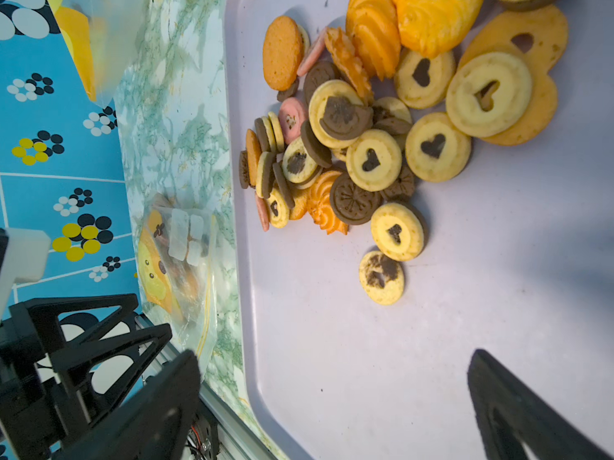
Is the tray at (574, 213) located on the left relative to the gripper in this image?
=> no
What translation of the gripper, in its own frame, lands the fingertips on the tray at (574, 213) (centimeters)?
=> It's 9.7 centimeters right, 3.7 centimeters up and 3.5 centimeters forward.
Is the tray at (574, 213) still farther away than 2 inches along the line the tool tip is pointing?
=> no
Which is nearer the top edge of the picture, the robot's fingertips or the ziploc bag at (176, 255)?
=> The ziploc bag at (176, 255) is nearer the top of the picture than the robot's fingertips.
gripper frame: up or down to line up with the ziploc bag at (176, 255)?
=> Go down.
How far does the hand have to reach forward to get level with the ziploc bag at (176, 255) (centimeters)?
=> I'd say 21.5 centimeters.
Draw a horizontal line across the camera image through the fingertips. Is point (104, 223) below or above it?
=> Point (104, 223) appears above the fingertips in the camera image.
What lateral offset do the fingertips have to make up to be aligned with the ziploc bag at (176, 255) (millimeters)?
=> My estimate is 185 millimeters left.
